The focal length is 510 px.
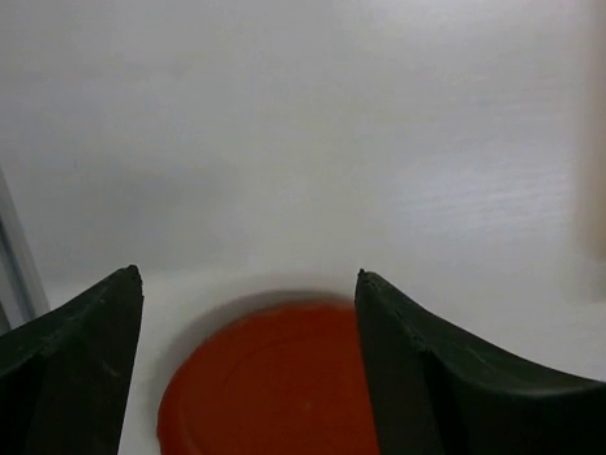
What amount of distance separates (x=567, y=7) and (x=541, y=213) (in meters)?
0.099

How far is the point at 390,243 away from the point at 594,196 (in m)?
0.108

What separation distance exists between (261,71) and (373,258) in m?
0.112

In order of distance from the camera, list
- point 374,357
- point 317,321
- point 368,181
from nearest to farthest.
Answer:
1. point 374,357
2. point 368,181
3. point 317,321

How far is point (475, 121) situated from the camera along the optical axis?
245 mm

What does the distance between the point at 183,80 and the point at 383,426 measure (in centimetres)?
16.8

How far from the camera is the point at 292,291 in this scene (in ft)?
0.899

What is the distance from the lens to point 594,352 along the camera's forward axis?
1.033 feet

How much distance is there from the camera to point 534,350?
310 millimetres

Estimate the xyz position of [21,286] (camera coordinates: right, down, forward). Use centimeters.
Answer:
(-14.9, 3.1, 26.1)

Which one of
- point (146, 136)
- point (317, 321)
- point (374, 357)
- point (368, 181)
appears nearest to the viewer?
point (374, 357)

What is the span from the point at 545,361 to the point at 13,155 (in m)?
0.313

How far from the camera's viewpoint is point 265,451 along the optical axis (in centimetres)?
31.8

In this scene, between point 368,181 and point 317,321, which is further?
point 317,321

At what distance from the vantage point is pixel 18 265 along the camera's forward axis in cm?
25.4

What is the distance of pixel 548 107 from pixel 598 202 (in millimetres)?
63

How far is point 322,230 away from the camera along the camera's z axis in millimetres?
260

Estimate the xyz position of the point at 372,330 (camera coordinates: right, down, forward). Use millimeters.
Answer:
(17, 25, 125)

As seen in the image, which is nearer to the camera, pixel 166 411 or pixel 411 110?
pixel 411 110

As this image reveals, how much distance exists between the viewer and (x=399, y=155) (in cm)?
24.8

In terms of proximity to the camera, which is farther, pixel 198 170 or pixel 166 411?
pixel 166 411

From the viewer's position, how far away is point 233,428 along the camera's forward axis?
30.7cm

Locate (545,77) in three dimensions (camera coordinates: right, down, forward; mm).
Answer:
(112, -69, 240)
